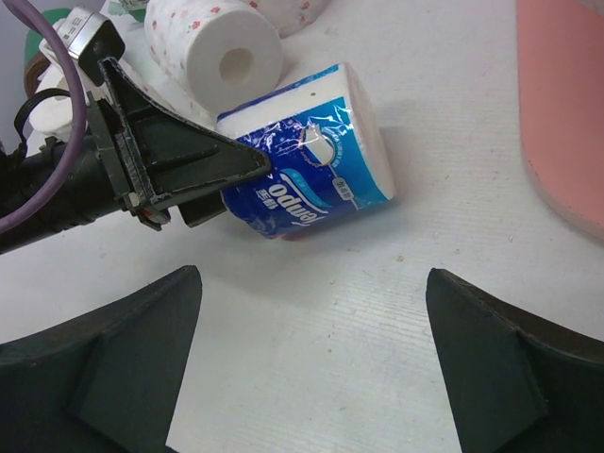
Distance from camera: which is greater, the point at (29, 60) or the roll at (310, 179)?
Between the point at (29, 60) and the roll at (310, 179), the one lying at greater depth is the point at (29, 60).
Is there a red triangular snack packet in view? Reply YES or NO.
NO
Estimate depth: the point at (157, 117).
Looking through the camera, the point at (157, 117) is about 27.0 cm away.
